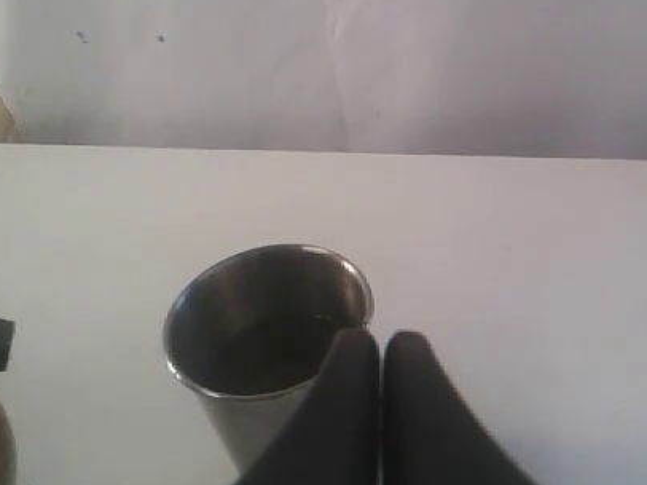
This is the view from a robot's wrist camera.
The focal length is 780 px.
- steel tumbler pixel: (252, 331)
